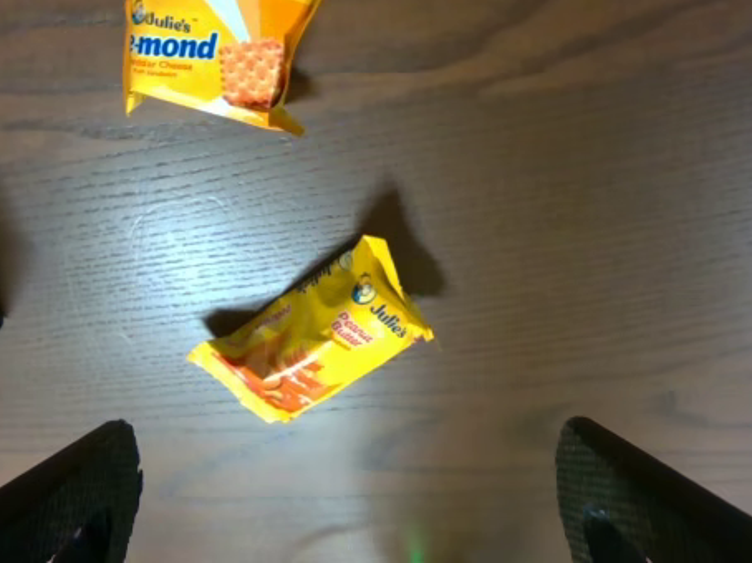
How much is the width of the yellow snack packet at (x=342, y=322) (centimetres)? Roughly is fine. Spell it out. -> five centimetres
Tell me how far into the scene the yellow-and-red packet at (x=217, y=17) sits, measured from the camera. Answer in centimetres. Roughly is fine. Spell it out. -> eighteen centimetres
